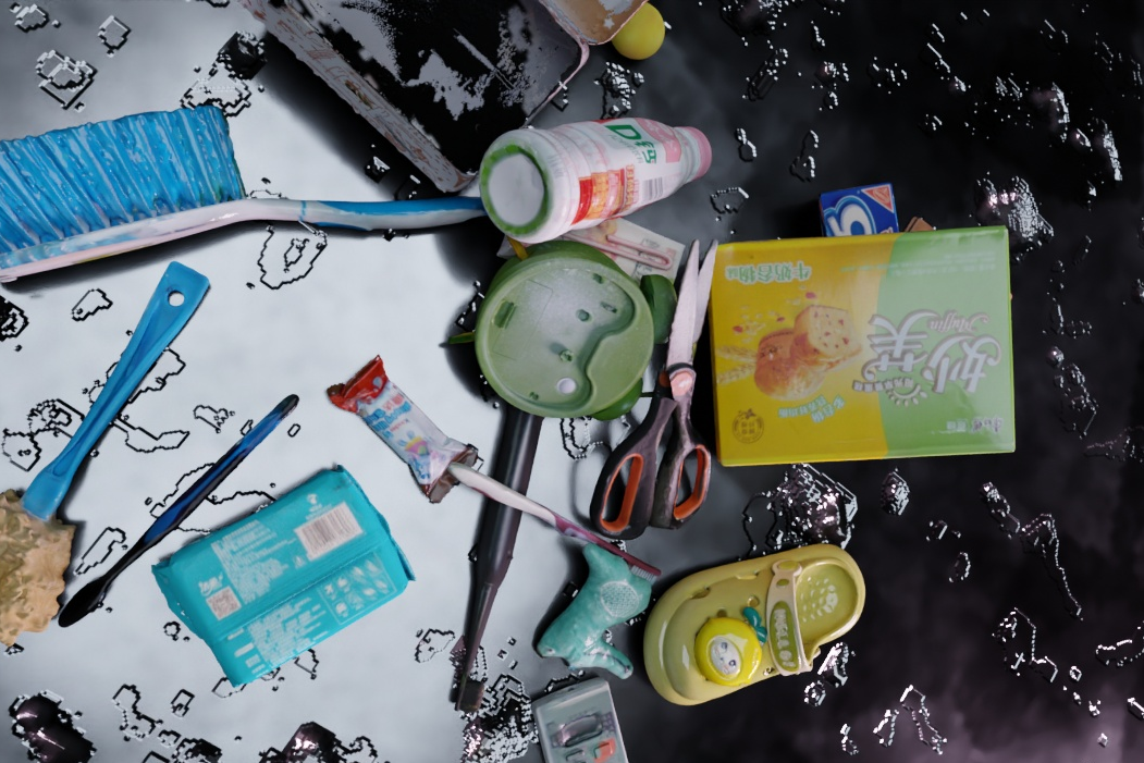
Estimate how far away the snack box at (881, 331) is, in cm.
71.5
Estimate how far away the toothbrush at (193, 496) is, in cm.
62.0
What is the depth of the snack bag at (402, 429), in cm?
66.3
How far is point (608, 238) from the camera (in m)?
0.684
